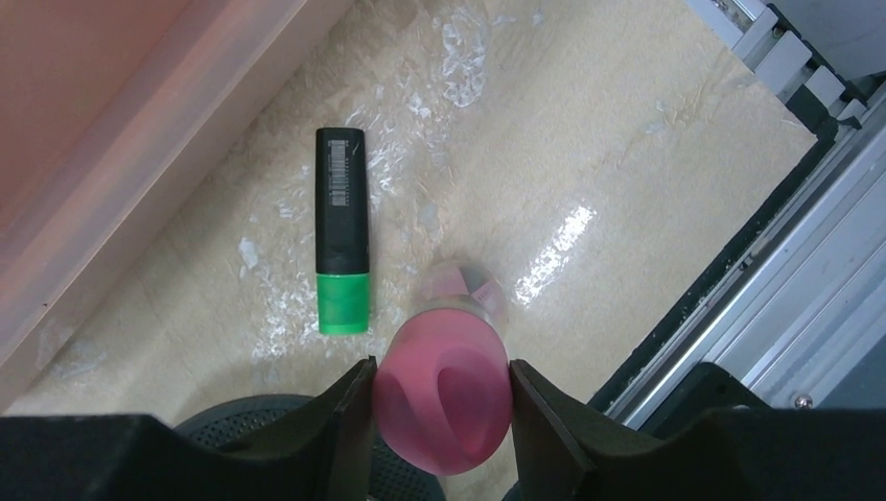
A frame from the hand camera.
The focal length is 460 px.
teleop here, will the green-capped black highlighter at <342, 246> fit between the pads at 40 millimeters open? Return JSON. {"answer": true}
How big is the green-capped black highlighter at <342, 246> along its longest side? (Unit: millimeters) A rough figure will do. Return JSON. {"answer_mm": 104}
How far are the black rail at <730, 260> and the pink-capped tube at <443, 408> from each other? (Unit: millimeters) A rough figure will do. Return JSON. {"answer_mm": 219}
